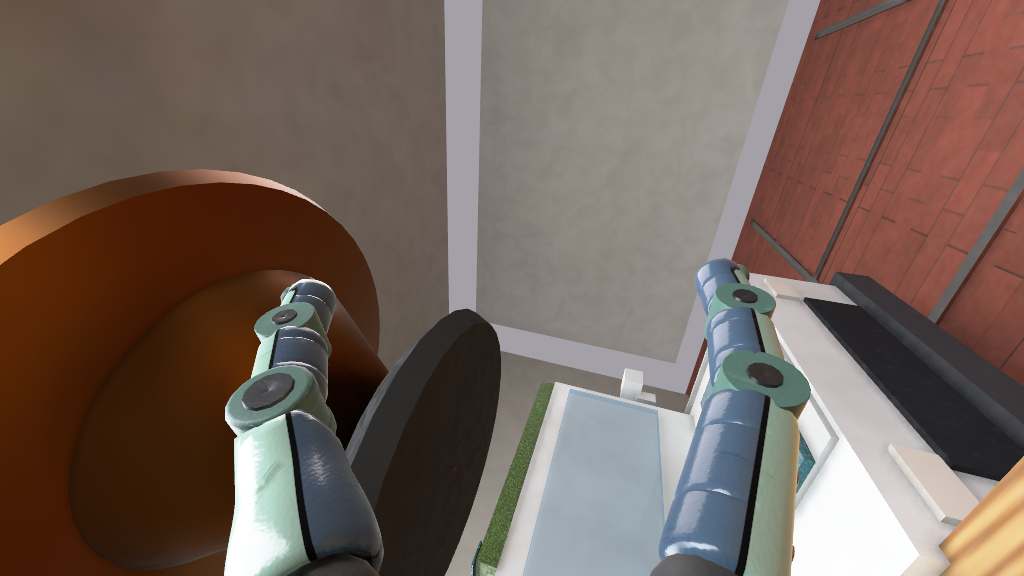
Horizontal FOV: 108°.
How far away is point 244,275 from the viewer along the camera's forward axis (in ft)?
2.526

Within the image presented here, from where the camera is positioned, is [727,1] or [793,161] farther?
[727,1]

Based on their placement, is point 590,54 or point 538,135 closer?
point 590,54

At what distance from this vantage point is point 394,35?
4.174 m

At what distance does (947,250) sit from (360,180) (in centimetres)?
455.0

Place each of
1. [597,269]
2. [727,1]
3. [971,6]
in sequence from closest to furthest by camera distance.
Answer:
[971,6] → [727,1] → [597,269]

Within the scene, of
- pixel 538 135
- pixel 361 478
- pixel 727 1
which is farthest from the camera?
pixel 538 135

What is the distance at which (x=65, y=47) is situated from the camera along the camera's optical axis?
6.071 ft

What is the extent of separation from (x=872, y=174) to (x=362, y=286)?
134.48 inches

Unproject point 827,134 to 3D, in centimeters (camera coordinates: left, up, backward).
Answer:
(-281.6, 137.0, -333.8)

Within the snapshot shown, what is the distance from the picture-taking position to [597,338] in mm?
7973

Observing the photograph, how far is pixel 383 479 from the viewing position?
1.579 ft

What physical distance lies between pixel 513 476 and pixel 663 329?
6.302m

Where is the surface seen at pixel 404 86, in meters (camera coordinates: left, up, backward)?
(1.298, 2.434, -4.518)

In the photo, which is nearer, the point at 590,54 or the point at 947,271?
the point at 947,271

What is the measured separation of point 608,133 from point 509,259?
3028 millimetres

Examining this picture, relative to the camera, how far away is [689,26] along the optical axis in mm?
5432

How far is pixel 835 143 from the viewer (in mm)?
3177

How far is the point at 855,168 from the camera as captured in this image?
2829 mm

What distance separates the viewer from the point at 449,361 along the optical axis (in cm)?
62.7

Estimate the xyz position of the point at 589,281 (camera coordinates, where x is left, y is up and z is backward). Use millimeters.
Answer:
(-1554, 130, -7499)

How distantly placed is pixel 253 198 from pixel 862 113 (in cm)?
402.0

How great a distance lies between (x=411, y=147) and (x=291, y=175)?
1.972m
